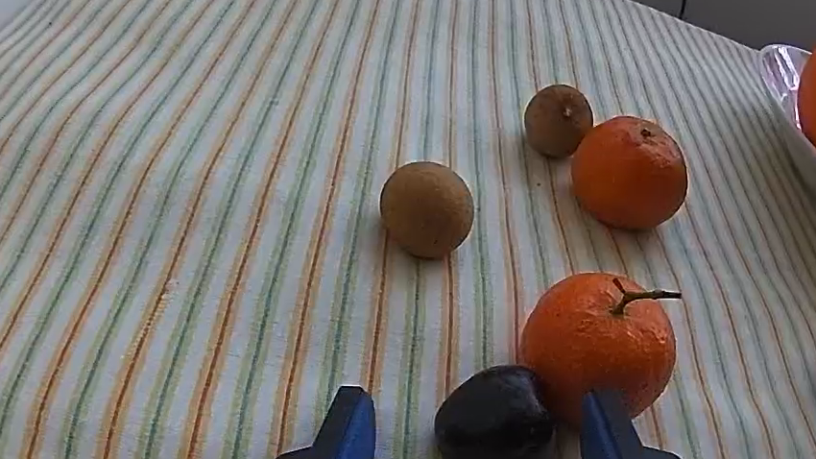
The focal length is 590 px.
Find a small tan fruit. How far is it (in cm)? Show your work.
Pixel: (428, 204)
Edges: (393, 174), (461, 243)
Apparent size = √((461 − 393)² + (243 − 174)²) = 97 px
Real size ≈ 2.6 cm
Depth = focal length × real size / apparent size = 590 × 2.6 / 97 = 15.8 cm
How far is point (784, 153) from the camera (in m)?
0.276
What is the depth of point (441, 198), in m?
0.155
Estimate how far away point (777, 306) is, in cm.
19.0
